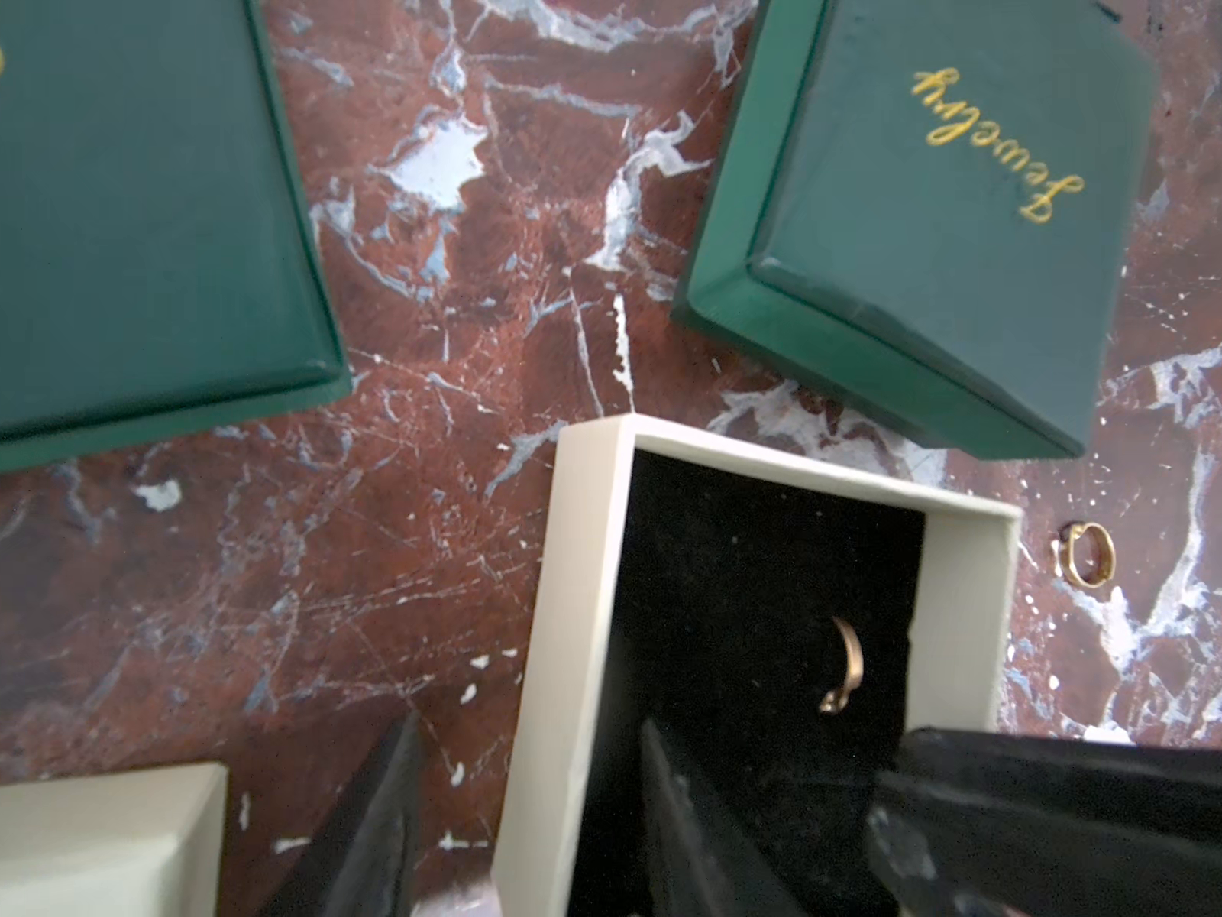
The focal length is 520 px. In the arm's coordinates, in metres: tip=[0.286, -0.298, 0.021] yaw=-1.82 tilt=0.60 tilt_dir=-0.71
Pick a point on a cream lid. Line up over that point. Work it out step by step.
Cream lid: at (4, 841)
Going straight down, the gripper lands at: (535, 748)
Gap right in the picture ≈ -0.078 m
Gap up in the picture ≈ -0.001 m
Picture right, in the arm's axes = (cos(yaw), sin(yaw)) = (cos(-1.82), sin(-1.82)) = (-0.247, -0.969)
Picture up, in the arm's axes = (-sin(yaw), cos(yaw)) = (0.969, -0.247)
Move = gap right × picture right + gap up × picture up = -0.078 × (-0.247, -0.969) + (-0.001) × (0.969, -0.247) = (0.018, 0.076) m
Goal = tip + move = (0.286, -0.298) + (0.018, 0.076) = (0.304, -0.222) m
Distance to move = √(0.018² + 0.076²) = 0.078 m
Already lined up (within 0.02 m)? 0.078 ≥ 0.02, so no
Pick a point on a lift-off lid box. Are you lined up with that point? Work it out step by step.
Lift-off lid box: at (586, 603)
Going straight down, the gripper lands at: (535, 748)
Gap right in the picture ≈ 0.002 m
Gap up in the picture ≈ 0.027 m
Picture right, in the arm's axes = (cos(yaw), sin(yaw)) = (cos(-1.82), sin(-1.82)) = (-0.247, -0.969)
Picture up, in the arm's axes = (-sin(yaw), cos(yaw)) = (0.969, -0.247)
Move = gap right × picture right + gap up × picture up = 0.002 × (-0.247, -0.969) + 0.027 × (0.969, -0.247) = (0.026, -0.009) m
Goal = tip + move = (0.286, -0.298) + (0.026, -0.009) = (0.312, -0.307) m
Distance to move = √(0.026² + (-0.009)²) = 0.028 m
Lined up (within 0.02 m)? 0.028 ≥ 0.02, so no
